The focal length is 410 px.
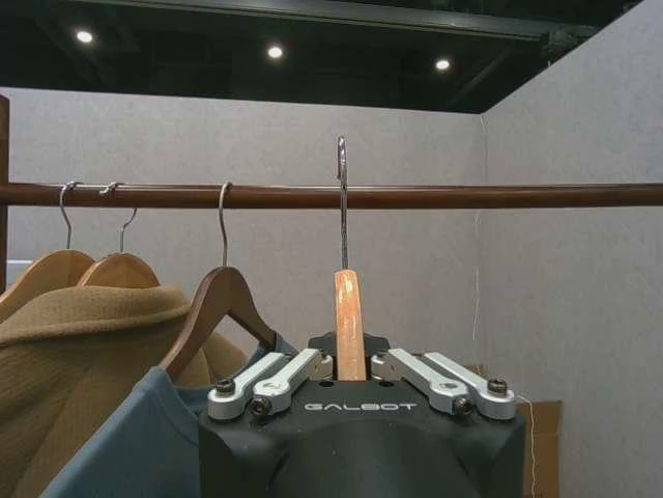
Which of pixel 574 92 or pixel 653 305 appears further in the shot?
pixel 574 92

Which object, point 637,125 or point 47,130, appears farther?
point 47,130

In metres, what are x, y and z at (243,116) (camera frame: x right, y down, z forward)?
(-0.451, -0.738, 2.201)

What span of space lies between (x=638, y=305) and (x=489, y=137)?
124.1cm

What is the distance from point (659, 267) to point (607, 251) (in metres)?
0.201

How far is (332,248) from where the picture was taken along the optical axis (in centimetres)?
221.1

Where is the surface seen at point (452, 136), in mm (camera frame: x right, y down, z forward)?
(725, -668, 2332)

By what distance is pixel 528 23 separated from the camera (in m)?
3.502

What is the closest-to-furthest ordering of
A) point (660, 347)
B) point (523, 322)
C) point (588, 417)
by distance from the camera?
point (660, 347)
point (588, 417)
point (523, 322)

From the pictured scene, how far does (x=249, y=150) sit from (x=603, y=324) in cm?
179.6

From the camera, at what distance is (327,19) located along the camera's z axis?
3.514 m

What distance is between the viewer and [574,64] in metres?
1.607

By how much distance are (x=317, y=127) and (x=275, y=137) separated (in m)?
0.242

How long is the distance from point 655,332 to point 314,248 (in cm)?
147.1

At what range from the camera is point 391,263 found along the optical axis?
225.2 cm

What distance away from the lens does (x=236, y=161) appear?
218.0 centimetres

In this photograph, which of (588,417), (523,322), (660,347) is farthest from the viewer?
(523,322)

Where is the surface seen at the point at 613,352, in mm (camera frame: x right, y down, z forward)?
(1008, 352, 1408)

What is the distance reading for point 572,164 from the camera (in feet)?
5.294

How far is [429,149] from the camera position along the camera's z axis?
7.579 feet

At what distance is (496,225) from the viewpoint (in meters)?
2.148

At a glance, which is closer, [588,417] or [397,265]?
[588,417]

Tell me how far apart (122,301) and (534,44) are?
432.6 cm
